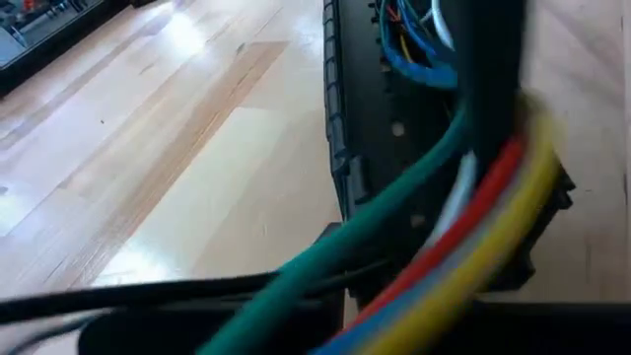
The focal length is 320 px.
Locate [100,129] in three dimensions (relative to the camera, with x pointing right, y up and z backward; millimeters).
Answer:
(-176, 41, -254)

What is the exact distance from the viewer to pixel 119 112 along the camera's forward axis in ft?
0.853

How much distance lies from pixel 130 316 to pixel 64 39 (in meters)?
0.516

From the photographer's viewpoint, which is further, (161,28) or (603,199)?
(161,28)

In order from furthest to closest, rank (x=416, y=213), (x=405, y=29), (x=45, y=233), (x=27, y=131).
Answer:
(x=27, y=131) → (x=45, y=233) → (x=405, y=29) → (x=416, y=213)

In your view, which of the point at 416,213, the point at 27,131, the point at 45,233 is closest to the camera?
the point at 416,213

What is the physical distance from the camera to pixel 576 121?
5.18 inches

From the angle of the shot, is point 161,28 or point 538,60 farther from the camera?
point 161,28

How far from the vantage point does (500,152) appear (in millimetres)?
70

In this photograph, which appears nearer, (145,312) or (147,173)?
(145,312)

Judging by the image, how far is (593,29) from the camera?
6.05 inches

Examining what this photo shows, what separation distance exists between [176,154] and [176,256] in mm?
75

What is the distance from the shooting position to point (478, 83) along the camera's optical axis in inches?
2.51

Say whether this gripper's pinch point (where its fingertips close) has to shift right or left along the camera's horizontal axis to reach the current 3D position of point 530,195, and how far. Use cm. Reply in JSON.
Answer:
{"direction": "right", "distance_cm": 3.3}

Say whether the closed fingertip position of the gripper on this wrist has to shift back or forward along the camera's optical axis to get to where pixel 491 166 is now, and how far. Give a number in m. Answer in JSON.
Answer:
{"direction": "back", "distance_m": 0.039}

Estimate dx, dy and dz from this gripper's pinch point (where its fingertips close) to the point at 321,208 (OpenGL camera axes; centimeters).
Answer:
(-0.8, 0.6, -3.9)

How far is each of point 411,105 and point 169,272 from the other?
0.442 ft

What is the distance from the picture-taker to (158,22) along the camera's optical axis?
348 millimetres

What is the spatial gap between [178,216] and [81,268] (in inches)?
2.41

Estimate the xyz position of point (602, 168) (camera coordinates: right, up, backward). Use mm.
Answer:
(108, 5, -120)

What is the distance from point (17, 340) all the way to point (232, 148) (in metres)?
0.142

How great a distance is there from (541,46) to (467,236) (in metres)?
0.148

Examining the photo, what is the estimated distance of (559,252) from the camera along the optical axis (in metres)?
0.109

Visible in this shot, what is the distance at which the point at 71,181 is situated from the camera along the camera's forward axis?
22.5cm

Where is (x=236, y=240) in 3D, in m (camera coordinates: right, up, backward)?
(-0.040, -0.029, -0.154)

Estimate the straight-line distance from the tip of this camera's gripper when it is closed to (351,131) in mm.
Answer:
37

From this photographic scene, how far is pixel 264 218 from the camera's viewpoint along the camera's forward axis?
0.512ft
